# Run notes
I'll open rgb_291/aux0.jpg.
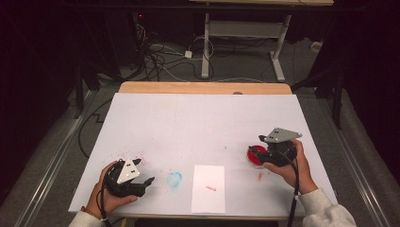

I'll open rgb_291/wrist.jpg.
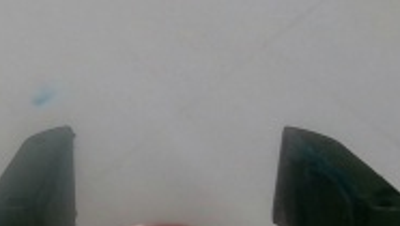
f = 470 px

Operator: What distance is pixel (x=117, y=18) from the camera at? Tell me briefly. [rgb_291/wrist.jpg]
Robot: 245 millimeters, roughly.
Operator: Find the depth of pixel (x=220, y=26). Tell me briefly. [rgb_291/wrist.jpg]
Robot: Close to 263 millimeters.
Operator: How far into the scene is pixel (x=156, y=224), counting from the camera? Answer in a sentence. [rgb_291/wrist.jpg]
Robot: It's 166 millimeters away.
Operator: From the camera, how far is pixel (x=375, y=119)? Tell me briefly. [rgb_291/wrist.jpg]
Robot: Estimated at 253 millimeters.
